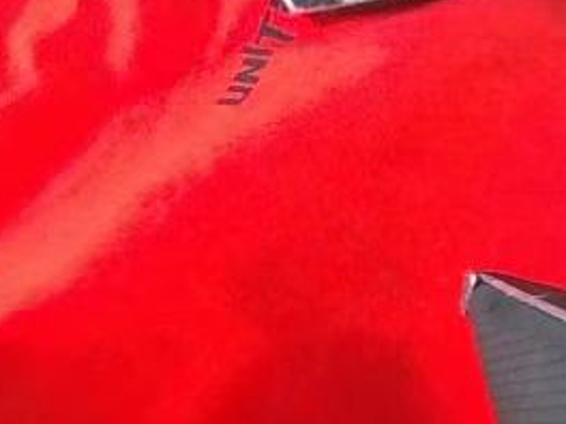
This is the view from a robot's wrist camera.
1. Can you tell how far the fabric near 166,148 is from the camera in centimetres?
13.2 cm
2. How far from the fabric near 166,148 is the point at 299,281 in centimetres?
3.2 cm
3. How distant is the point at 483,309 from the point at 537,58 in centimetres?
6.6 cm
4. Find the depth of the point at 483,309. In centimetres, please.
10.4 cm
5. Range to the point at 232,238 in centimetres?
11.9 cm
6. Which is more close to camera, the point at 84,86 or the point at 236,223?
The point at 236,223
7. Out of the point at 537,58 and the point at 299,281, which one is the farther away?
The point at 537,58
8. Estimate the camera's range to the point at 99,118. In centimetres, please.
13.9 cm
